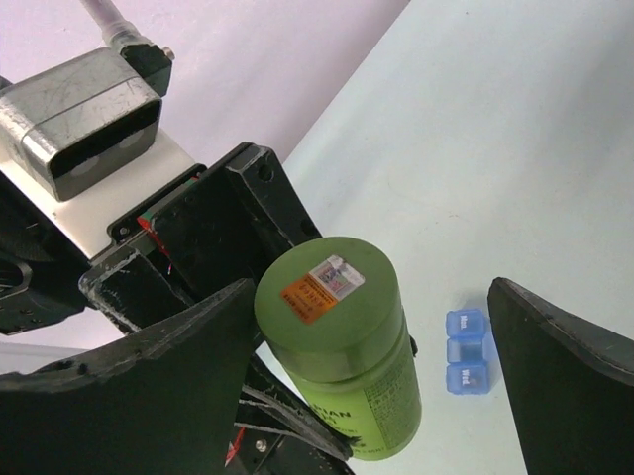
> Is the blue pill organizer at (468, 352) left or right of the robot hand?
Easy: right.
> How much does the wrist need to advance for the fingertips to be even with the blue pill organizer at (468, 352)? No need to be exact.
106 millimetres from the fingertips.
> Give the horizontal offset in the image from the fingertips to the bottle at (344, 326). No need to be exact.
Looks like 9 millimetres left.
